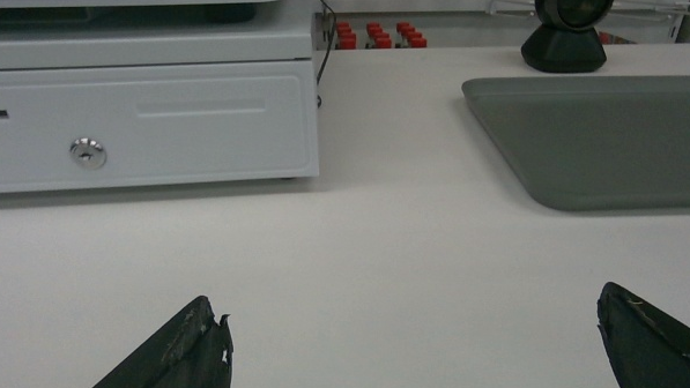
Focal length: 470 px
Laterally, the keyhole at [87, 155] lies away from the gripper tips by 18.3 cm to the left.
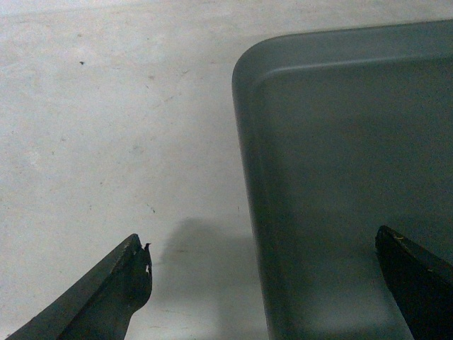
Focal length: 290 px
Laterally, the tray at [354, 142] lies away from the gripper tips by 5.0 cm to the right.
